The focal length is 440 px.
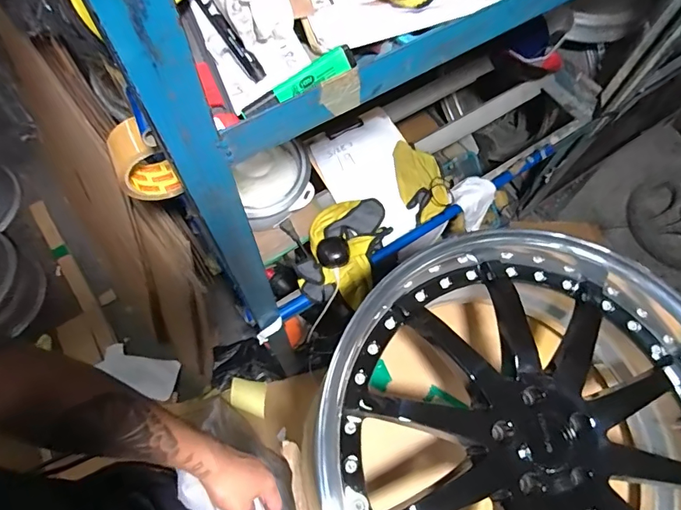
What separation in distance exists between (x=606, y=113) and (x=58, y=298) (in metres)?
1.94

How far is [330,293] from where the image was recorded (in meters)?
0.89

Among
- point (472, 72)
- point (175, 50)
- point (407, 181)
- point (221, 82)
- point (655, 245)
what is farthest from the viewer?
point (655, 245)

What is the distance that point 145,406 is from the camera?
1.600 feet

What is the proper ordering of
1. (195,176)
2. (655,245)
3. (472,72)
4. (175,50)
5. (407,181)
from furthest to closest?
(655,245)
(472,72)
(407,181)
(195,176)
(175,50)

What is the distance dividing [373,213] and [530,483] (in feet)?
2.02

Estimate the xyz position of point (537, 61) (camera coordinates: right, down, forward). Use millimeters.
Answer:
(541, -530, 1189)

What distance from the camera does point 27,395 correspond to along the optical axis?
376mm

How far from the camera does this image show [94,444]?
1.458ft

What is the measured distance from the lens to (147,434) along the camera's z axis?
0.48 m

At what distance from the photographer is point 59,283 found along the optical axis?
1707mm

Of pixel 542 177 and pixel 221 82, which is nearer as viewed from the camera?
pixel 221 82

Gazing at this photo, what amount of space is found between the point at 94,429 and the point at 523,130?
1.85 metres

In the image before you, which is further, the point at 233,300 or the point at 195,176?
the point at 233,300

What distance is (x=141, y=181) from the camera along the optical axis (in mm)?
547

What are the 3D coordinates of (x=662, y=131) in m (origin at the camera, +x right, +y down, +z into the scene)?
(1.552, -0.597, 2.089)

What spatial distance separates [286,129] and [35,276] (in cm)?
172.4

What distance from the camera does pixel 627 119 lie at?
1725mm

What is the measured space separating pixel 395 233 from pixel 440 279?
0.42 m

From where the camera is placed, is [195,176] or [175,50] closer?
[175,50]

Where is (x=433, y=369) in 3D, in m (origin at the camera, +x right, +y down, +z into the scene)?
(0.154, 0.190, 0.722)

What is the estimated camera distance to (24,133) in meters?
2.06

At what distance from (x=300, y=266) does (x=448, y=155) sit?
3.674 feet
